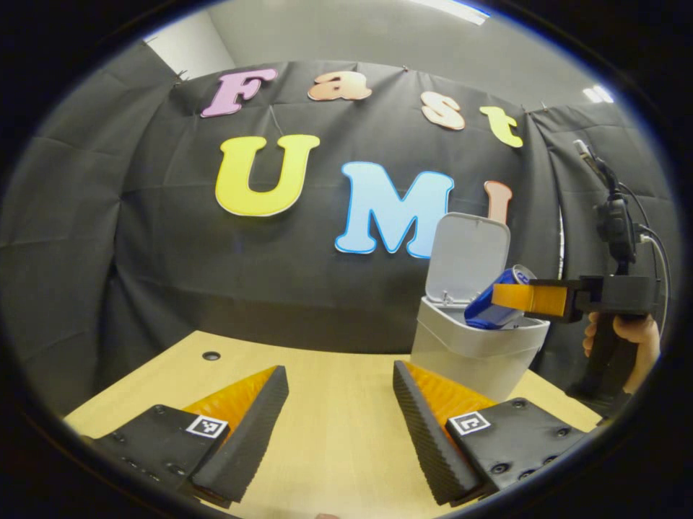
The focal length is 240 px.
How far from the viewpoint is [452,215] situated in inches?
17.90

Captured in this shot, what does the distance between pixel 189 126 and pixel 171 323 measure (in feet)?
3.005

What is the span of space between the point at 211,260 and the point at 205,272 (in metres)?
0.053

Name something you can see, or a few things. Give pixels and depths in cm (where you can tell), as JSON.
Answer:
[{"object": "garbage bin", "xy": [478, 350], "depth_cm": 26.8}, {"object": "table", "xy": [338, 460]}]

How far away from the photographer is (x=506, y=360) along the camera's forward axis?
27.4 cm

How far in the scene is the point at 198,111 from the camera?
0.636 m

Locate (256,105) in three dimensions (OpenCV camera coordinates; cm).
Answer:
(-33.9, -69.0, 66.1)

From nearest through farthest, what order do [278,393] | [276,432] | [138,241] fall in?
[278,393] → [276,432] → [138,241]

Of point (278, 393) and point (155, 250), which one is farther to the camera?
point (155, 250)

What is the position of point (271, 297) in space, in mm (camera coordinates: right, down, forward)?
(-236, 135, 692)

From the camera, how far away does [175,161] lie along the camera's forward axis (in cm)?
63.9

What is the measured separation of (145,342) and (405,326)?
1.079 meters

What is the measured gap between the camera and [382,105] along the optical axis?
2.286ft

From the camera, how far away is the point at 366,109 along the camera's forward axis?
2.278ft

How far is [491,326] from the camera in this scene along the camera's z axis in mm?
277

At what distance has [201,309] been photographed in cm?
67.6

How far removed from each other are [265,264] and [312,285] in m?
0.167

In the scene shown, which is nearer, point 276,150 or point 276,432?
point 276,432
